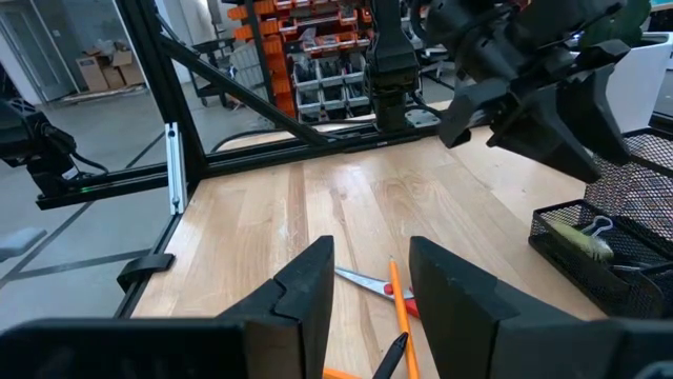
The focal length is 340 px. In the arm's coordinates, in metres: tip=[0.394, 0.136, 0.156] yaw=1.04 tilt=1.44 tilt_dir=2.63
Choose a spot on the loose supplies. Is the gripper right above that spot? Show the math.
Loose supplies: pixel (370, 282)
Where the gripper would land: below the picture
Gap right in the picture ≈ -0.009 m
Gap up in the picture ≈ 0.155 m
Picture right, in the arm's axes = (cos(yaw), sin(yaw)) = (cos(1.04), sin(1.04)) = (0.506, 0.862)
Picture up, in the arm's axes = (-sin(yaw), cos(yaw)) = (-0.862, 0.506)
Move = gap right · picture right + gap up · picture up = -0.009 · (0.506, 0.862) + 0.155 · (-0.862, 0.506) = (-0.138, 0.071) m
Goal = tip + move = (0.394, 0.136) + (-0.138, 0.071) = (0.256, 0.207) m
Length of the move = √((-0.138)² + 0.071²) = 0.155 m
Lined up (within 0.02 m)? 0.155 ≥ 0.02, so no
